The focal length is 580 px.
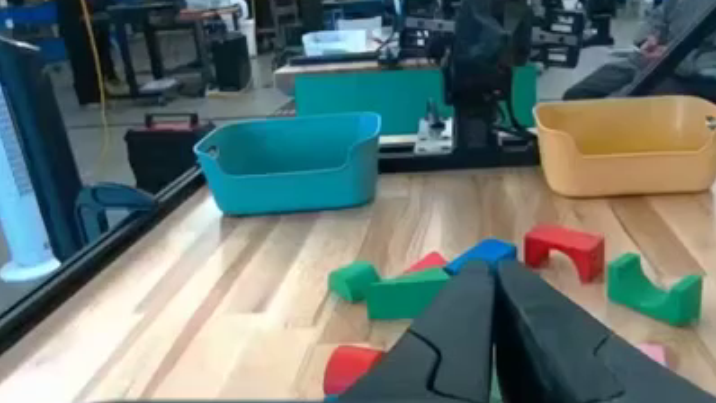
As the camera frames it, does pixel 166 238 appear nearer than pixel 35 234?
Yes

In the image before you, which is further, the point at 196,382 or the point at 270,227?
the point at 270,227

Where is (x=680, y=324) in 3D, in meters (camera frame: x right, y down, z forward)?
(0.225, 0.086, 0.380)

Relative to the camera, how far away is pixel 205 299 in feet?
1.70

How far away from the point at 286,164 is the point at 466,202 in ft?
0.84

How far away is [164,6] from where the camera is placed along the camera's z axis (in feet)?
14.71

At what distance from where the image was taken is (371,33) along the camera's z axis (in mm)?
2139

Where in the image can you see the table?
(475, 236)

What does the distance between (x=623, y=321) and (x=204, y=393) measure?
0.29 m

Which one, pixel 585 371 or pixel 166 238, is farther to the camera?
pixel 166 238

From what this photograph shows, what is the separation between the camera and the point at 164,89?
14.544ft

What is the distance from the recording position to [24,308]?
0.52m

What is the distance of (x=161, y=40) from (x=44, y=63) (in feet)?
9.19

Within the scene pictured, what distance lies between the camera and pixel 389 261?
536 mm

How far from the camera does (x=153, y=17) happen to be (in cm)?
455.4

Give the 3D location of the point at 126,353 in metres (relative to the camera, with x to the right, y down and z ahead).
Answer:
(-0.166, 0.111, 0.455)

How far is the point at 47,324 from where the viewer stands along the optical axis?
1.685 ft

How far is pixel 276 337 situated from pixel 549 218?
294mm
